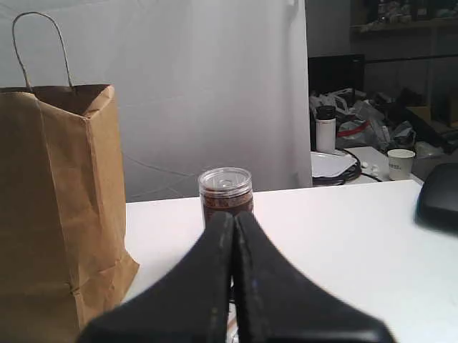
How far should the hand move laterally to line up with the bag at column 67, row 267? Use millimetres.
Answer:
Left 171 mm.
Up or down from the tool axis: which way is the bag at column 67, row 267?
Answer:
Down.
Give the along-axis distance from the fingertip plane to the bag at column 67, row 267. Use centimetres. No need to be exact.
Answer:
Approximately 22 cm.
